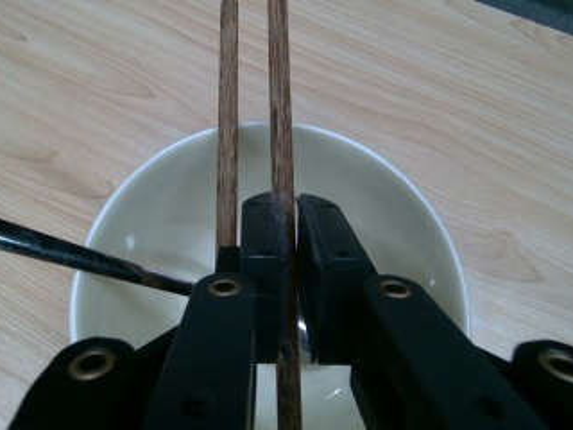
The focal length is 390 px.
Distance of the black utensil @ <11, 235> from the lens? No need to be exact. Somewhere near 102 millimeters.
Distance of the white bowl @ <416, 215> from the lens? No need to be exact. Somewhere near 138 millimeters.
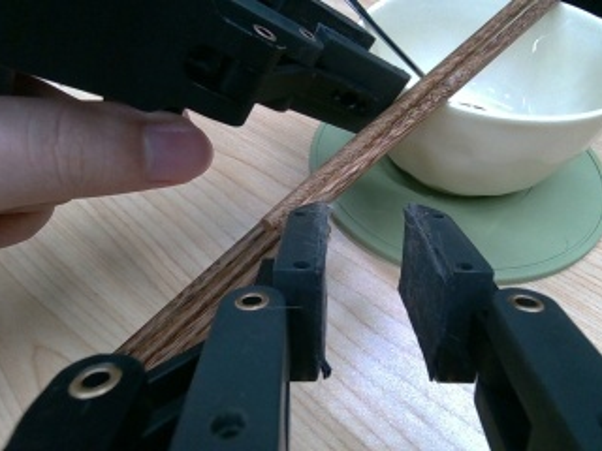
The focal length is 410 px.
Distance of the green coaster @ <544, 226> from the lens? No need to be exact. Somewhere near 188 millimeters.
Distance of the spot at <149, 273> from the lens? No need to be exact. Somewhere near 187 millimeters.
